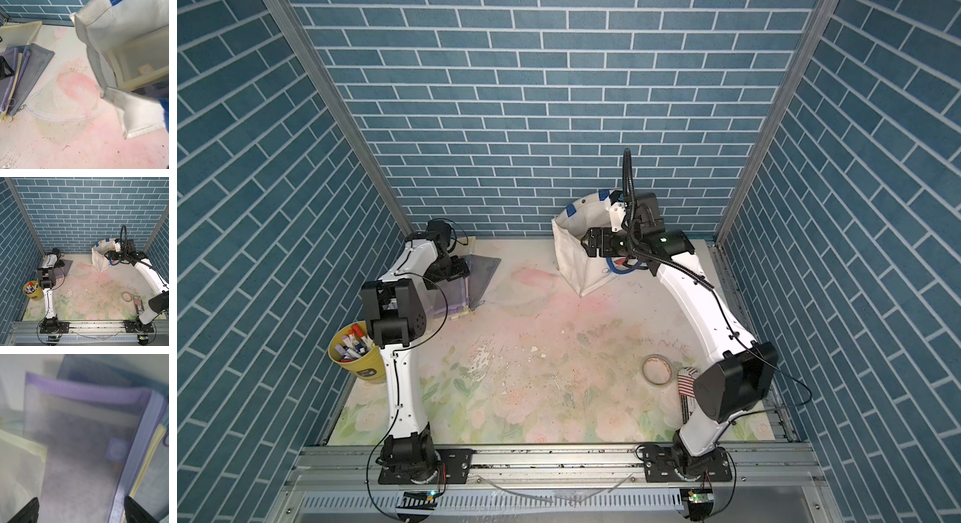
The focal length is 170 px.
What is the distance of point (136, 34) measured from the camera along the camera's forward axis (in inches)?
13.54

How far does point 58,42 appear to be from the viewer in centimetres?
57.1

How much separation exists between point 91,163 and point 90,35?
27.9 centimetres

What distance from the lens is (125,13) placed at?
29.6 centimetres

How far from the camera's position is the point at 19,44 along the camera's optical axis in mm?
624

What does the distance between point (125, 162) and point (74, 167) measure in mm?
122

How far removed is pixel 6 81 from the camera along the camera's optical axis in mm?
541

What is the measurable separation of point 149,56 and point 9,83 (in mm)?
434

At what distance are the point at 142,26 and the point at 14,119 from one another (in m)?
0.439

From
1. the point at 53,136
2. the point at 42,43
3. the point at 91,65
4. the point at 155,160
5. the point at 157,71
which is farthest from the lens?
the point at 42,43

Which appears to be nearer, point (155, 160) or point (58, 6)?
point (155, 160)

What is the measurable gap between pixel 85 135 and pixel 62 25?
14.64 inches

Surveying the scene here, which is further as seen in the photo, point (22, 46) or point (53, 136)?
point (22, 46)

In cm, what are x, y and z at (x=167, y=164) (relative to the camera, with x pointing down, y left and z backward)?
(15.1, -17.0, -35.0)

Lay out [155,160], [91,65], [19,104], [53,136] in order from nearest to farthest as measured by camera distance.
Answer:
[91,65]
[155,160]
[53,136]
[19,104]

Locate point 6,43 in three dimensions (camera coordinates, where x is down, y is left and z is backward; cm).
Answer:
(-15.0, 30.4, -65.0)

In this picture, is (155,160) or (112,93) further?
(155,160)

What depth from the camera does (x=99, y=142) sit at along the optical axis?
0.412 metres

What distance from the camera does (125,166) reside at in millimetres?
375

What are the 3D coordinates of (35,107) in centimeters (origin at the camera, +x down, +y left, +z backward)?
(6.4, 15.1, -51.4)

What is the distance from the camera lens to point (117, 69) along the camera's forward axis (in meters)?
0.305

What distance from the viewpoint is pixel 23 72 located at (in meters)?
0.573

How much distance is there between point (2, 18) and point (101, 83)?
0.696 m
